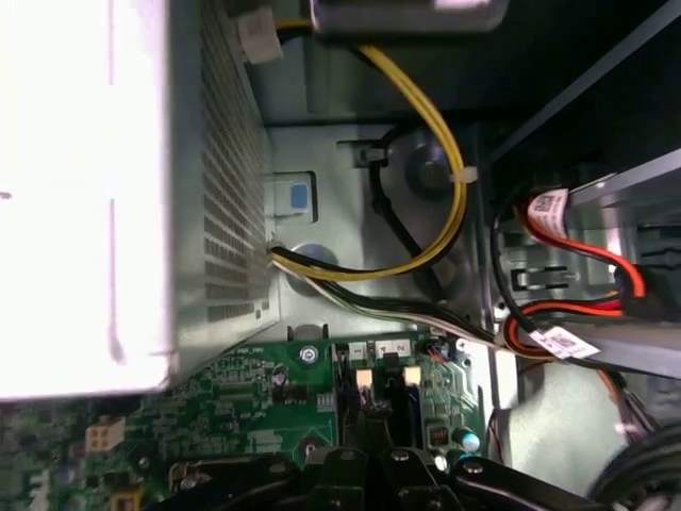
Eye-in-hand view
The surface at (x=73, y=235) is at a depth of 0.06 metres.
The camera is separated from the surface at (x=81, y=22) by 0.06 metres.
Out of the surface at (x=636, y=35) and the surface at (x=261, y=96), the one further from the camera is the surface at (x=261, y=96).
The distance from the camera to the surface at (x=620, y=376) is 0.17 metres.
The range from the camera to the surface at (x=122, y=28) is 0.06 metres.
